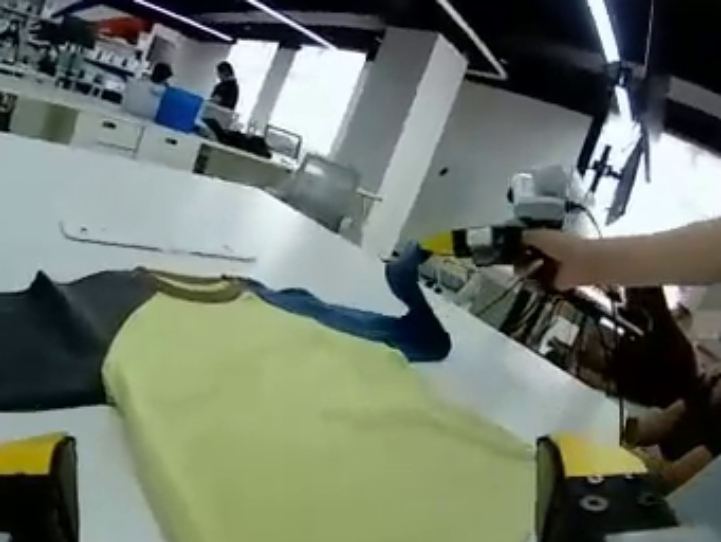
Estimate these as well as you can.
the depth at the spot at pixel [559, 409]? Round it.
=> about 57cm
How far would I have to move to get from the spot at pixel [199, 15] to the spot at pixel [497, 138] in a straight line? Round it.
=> about 453cm
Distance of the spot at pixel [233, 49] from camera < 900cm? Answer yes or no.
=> yes
